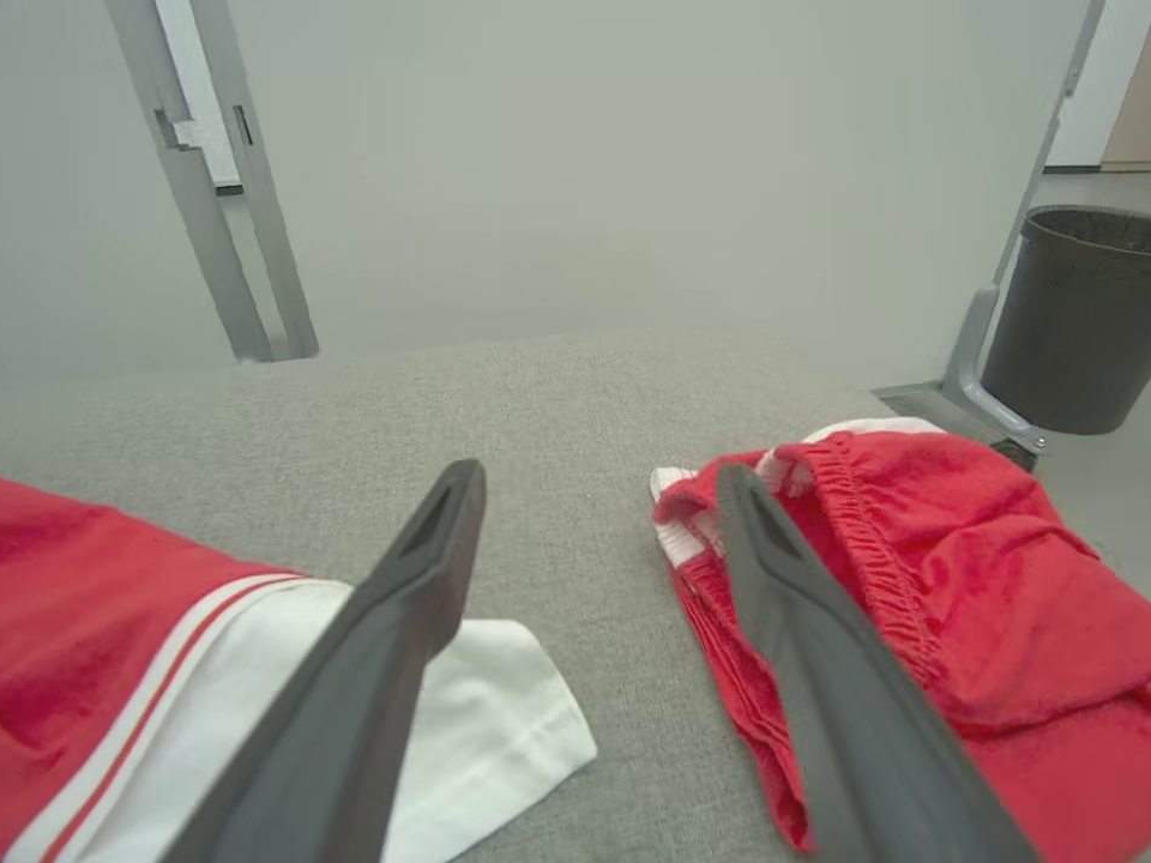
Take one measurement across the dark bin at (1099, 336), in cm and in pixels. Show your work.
Actual span ~ 37.9 cm
Endpoints: (1072, 434), (1135, 211)
Span in the image = sqrt((1135 - 1072)**2 + (434 - 211)**2) = 232 px
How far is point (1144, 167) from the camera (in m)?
2.71
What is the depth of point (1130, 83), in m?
2.46
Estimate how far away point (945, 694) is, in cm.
15.7
